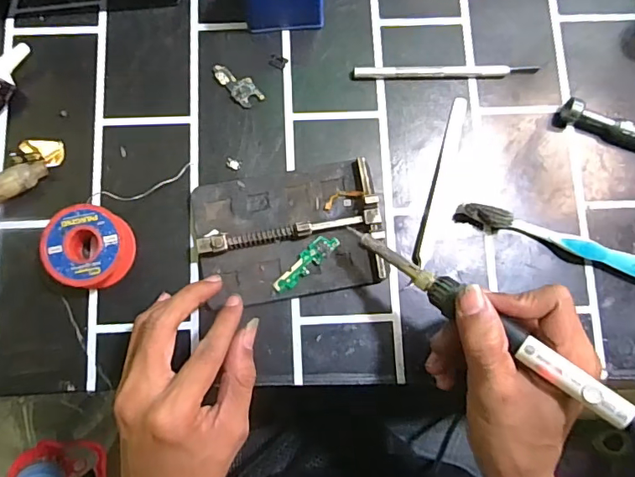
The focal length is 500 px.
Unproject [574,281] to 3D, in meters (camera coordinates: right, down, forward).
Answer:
(0.184, 0.031, 0.366)

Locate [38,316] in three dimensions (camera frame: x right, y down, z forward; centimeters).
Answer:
(-19.2, 5.3, 33.1)

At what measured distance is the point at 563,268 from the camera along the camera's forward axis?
0.366m

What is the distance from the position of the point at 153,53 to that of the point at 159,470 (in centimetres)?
29.0

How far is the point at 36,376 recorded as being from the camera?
1.066 ft

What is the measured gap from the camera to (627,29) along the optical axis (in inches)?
15.91

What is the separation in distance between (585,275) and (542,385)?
0.426ft

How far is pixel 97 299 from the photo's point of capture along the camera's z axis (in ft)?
1.109

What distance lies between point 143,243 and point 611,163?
349 millimetres

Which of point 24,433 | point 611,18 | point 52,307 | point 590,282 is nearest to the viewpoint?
point 52,307

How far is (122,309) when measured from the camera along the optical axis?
1.117ft

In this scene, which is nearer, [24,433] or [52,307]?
[52,307]

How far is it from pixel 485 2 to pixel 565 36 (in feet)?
0.220

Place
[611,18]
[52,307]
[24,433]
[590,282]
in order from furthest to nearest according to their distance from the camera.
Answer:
[24,433] > [611,18] > [590,282] > [52,307]

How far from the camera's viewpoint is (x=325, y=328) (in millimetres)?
346

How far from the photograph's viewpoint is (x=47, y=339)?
328 millimetres

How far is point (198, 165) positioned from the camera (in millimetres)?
359

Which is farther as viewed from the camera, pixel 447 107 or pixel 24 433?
pixel 24 433

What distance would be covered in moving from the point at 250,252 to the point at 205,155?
0.081m

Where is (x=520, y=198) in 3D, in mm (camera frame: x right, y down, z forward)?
(148, -29, 371)

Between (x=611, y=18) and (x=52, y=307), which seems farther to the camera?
(x=611, y=18)

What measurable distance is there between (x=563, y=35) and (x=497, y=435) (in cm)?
30.5

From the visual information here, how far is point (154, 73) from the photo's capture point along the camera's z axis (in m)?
0.367
